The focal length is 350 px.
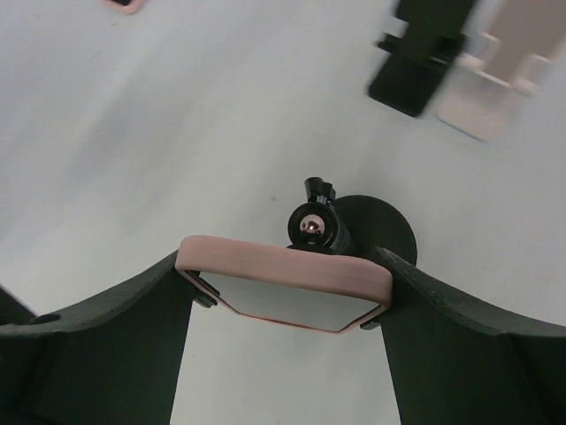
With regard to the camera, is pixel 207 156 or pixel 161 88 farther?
pixel 161 88

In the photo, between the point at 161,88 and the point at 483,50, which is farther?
the point at 161,88

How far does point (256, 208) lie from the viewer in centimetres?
38.0

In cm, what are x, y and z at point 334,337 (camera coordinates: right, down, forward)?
(4.6, 11.8, 33.3)

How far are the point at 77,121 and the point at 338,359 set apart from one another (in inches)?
17.11

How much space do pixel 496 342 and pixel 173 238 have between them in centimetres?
36.6

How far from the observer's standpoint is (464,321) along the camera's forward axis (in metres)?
0.072

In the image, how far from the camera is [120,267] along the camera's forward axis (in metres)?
0.389

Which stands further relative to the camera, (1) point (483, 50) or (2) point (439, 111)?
(2) point (439, 111)

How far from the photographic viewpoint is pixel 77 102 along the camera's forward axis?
460 millimetres

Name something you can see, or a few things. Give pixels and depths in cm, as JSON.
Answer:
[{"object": "phone", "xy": [285, 274], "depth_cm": 11.0}]

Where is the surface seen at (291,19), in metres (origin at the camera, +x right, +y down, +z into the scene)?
(0.006, -0.248, 0.436)

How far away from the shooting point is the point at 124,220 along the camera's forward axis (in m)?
0.403

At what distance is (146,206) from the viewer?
1.323 feet

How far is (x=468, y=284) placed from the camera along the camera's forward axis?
0.325 metres

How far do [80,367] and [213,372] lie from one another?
310mm

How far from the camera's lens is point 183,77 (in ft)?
1.446

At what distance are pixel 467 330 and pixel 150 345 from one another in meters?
0.080
